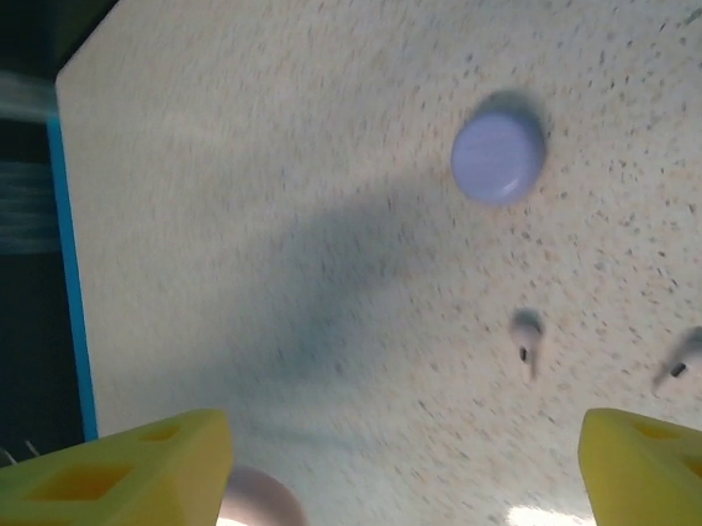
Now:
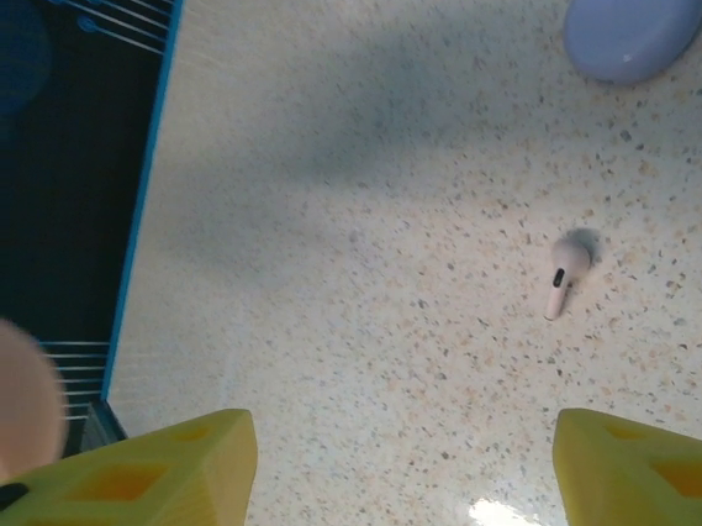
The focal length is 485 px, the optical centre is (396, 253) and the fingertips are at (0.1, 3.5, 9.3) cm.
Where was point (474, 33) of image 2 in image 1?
[379, 179]
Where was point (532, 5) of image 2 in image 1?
[417, 153]
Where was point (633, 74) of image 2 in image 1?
[513, 196]
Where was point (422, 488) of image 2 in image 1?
out of view
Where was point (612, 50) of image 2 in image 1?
[494, 185]
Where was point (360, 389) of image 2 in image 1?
[396, 492]
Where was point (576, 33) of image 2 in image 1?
[465, 178]
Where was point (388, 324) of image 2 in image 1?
[399, 429]
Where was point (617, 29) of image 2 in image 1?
[493, 171]
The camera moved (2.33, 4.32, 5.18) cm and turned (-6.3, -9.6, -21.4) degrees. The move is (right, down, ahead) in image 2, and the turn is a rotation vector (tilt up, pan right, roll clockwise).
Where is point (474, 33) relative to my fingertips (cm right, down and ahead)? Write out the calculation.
Match in image 1: (379, 179)
Lens distortion: small
Corrected for the turn = (379, 179) rotated by (6.3, 9.6, 21.4) degrees = (499, 137)
Parallax in y = 137 - 33 = 104 px
Pixels from centre = 137 - 253 = -116 px
Depth = (focal length * move down - pixels from centre * move ahead) / parallax = (485 * 4.32 - (-116) * 5.18) / 104 = (2095.2 - (-600.88)) / 104 = 2696.08 / 104 = 25.9 cm
Right of the camera = (x - centre x) * depth / focal length = (474 - 396) * 25.9 / 485 = 4.2 cm
Down from the camera = (y - centre y) * depth / focal length = (33 - 253) * 25.9 / 485 = -11.7 cm
Offset = (right, down, depth) - fingertips = (4.2, -11.7, 25.9) - (0.1, 3.5, 9.3) = (4.1, -15.2, 16.6) cm
Is that point where the fingertips would close? no
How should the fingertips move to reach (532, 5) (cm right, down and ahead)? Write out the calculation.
Match in image 1: (417, 153)
Lens distortion: small
Corrected for the turn = (417, 153) rotated by (6.3, 9.6, 21.4) degrees = (547, 124)
Parallax in y = 124 - 5 = 119 px
Pixels from centre = 124 - 253 = -129 px
Depth = (focal length * move down - pixels from centre * move ahead) / parallax = (485 * 4.32 - (-129) * 5.18) / 119 = (2095.2 - (-668.22)) / 119 = 2763.42 / 119 = 23.2 cm
Right of the camera = (x - centre x) * depth / focal length = (532 - 396) * 23.2 / 485 = 6.5 cm
Down from the camera = (y - centre y) * depth / focal length = (5 - 253) * 23.2 / 485 = -11.9 cm
Offset = (right, down, depth) - fingertips = (6.5, -11.9, 23.2) - (0.1, 3.5, 9.3) = (6.4, -15.4, 13.9) cm
Is that point where the fingertips would close? no
